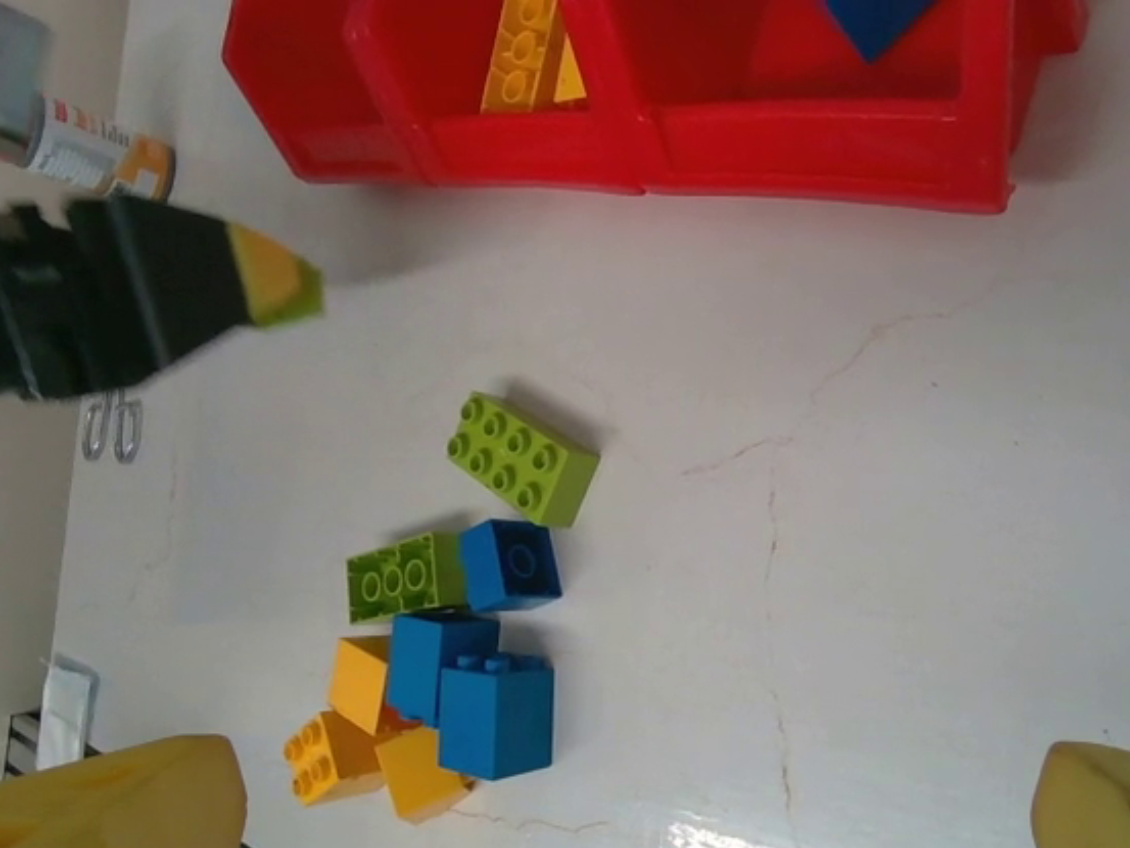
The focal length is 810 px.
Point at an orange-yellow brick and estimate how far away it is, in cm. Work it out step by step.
Position in the image: (330, 755)
Opposite edges: (321, 714), (340, 798)
Apparent span = sqrt((340 - 321)^2 + (798 - 714)^2) = 86 px
Actual span: about 3.8 cm
Depth = focal length * actual span / apparent span = 810 * 3.8 / 86 = 35.8 cm
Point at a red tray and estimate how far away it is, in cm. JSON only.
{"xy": [710, 72], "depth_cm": 26.8}
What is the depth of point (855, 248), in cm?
25.6
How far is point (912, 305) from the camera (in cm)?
24.3
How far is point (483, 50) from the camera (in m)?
0.337
